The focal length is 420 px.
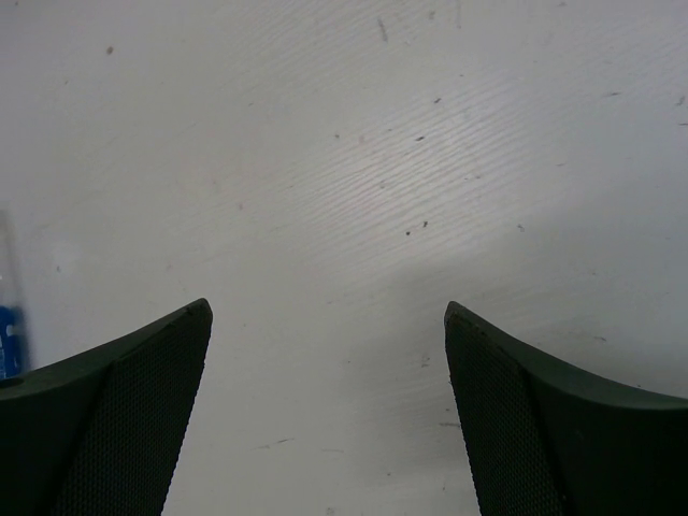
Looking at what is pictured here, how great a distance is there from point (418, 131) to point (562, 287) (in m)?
0.112

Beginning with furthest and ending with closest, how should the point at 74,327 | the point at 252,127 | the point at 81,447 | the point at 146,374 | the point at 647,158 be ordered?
the point at 74,327 → the point at 252,127 → the point at 647,158 → the point at 146,374 → the point at 81,447

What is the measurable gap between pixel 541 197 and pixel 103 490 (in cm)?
21.1

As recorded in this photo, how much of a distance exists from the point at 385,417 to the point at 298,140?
17.8cm

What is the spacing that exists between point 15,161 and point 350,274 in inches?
13.65

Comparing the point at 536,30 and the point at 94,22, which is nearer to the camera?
the point at 536,30

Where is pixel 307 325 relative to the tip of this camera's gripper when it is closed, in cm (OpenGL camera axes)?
(-1.7, -2.2, -11.7)

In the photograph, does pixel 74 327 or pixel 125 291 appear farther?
pixel 74 327

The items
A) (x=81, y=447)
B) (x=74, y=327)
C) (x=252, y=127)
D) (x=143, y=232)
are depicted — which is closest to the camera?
(x=81, y=447)

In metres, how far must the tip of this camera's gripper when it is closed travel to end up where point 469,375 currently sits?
0.054

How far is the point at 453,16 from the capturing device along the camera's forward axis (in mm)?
225

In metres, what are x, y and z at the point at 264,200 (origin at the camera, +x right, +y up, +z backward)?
(-0.052, 0.042, -0.276)

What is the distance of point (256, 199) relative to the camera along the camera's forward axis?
0.279 m

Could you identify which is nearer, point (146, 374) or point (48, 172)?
point (146, 374)

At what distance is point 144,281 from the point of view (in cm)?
32.2

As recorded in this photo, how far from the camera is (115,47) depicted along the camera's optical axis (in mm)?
327

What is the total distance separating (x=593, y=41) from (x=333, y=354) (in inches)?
8.45

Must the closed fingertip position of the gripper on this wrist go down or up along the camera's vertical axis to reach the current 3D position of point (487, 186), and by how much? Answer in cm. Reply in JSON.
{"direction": "up", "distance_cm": 5.8}

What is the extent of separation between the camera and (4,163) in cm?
38.9

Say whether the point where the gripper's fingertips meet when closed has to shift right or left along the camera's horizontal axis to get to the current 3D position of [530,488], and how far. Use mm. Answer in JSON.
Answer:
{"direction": "right", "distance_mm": 42}

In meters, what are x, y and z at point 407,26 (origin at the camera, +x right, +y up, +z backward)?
(0.036, 0.134, -0.235)

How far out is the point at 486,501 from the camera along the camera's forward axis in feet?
0.344

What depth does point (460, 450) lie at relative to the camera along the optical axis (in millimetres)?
231

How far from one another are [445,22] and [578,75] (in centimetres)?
7.5

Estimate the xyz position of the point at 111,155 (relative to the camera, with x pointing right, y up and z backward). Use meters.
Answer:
(-0.186, 0.087, -0.333)

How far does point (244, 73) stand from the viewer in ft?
0.917

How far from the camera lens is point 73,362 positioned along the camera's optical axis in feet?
0.299
